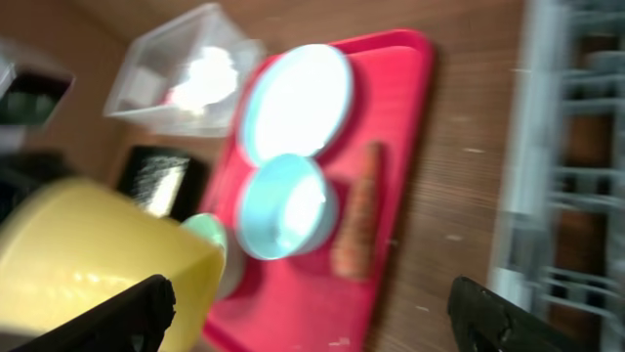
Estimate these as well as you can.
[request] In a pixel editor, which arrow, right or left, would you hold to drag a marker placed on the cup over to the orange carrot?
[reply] right
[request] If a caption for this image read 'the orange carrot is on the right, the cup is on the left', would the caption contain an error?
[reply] no
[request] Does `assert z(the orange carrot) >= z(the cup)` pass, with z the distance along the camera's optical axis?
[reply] yes
